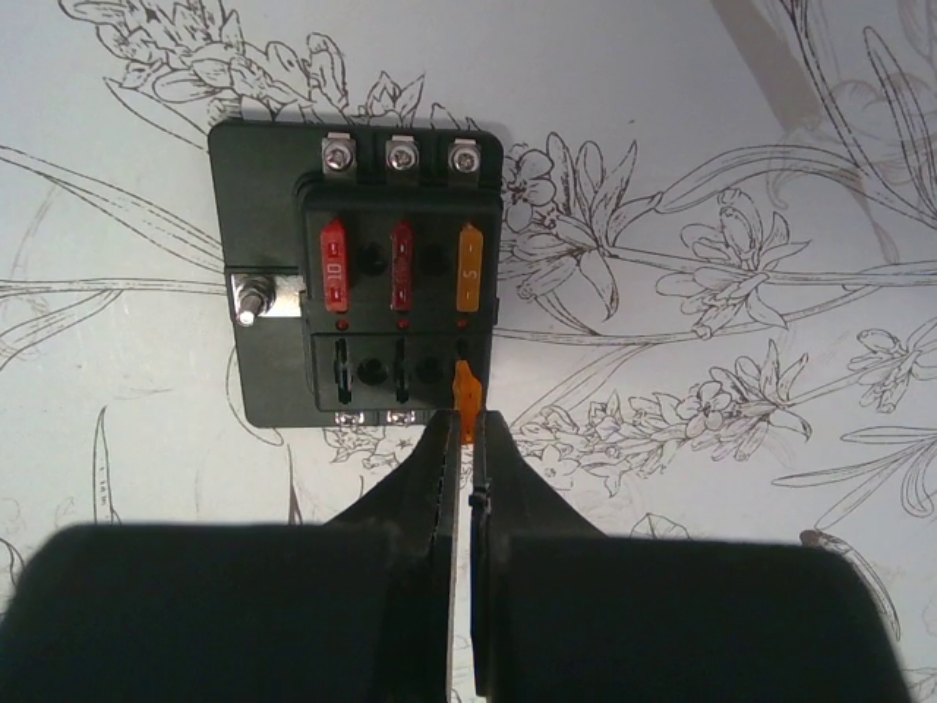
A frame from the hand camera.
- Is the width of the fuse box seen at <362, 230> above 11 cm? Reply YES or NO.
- NO
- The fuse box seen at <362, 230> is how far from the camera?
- 13.2 cm
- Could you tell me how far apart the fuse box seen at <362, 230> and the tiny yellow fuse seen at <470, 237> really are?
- 2.5 cm
